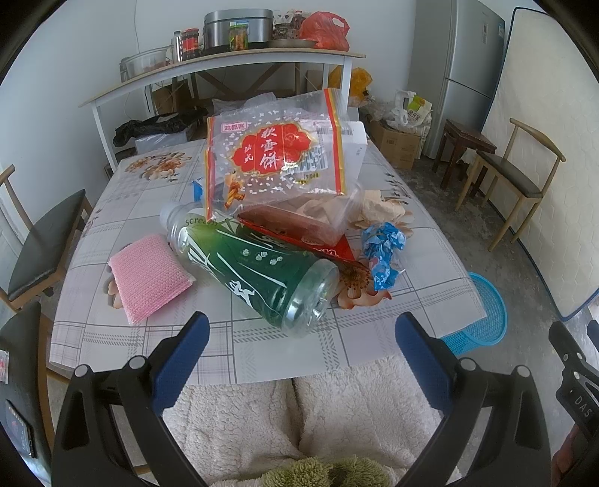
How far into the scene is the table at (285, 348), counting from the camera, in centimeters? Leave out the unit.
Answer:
19.7
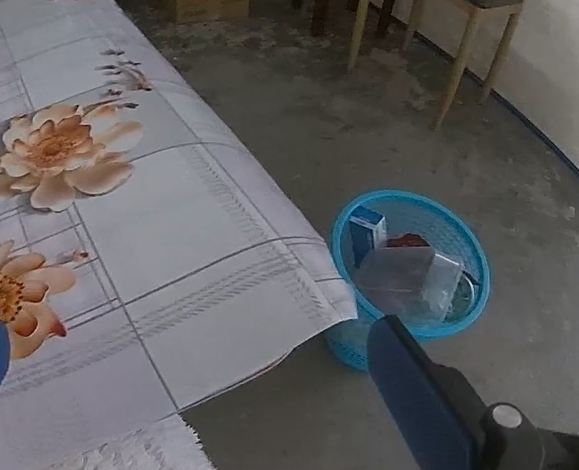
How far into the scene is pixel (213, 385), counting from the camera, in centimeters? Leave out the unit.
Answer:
20.0
